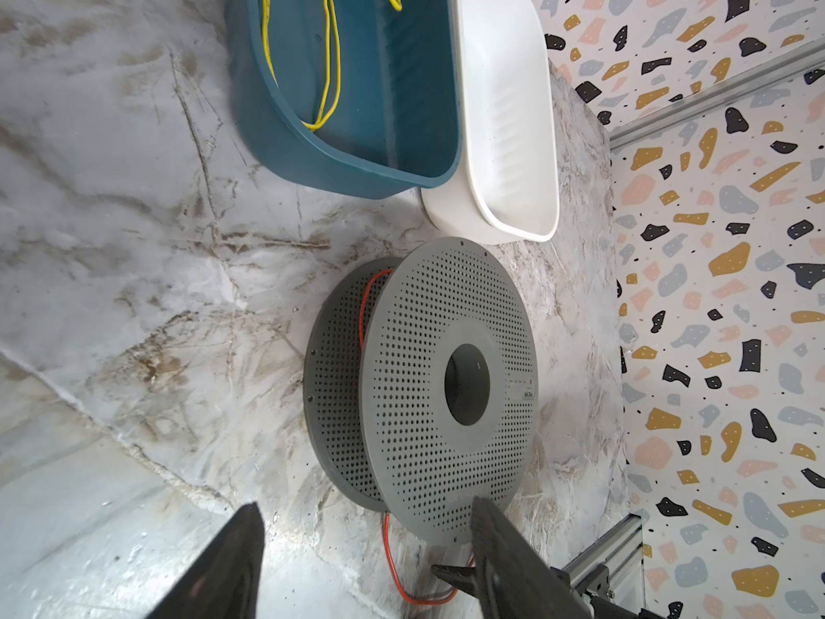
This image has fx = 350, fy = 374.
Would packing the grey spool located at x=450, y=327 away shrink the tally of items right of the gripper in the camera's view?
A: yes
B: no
A
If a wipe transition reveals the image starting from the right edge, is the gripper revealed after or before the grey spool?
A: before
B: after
B
